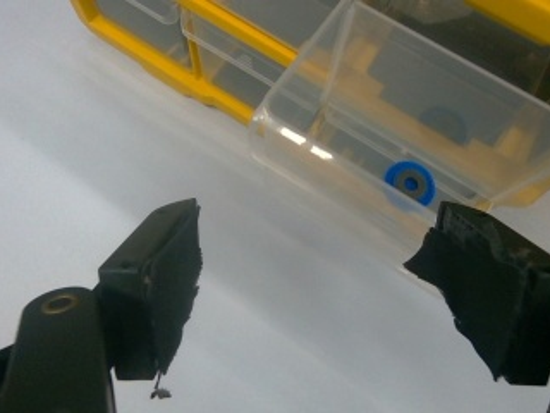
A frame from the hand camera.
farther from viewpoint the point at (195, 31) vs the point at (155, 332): the point at (195, 31)
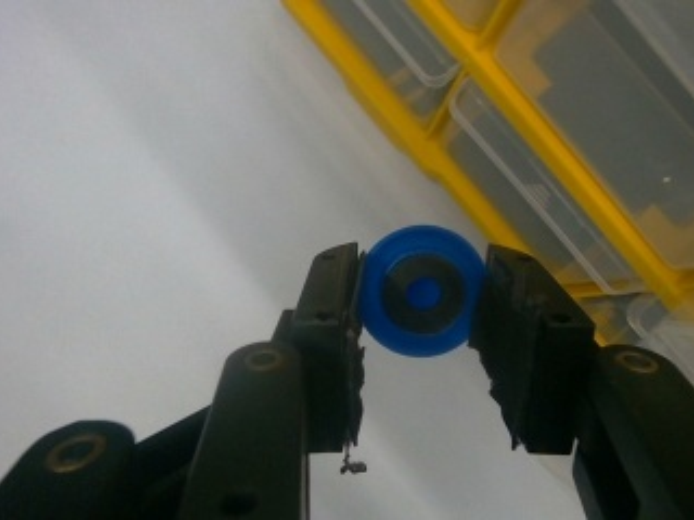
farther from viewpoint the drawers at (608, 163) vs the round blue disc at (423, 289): the drawers
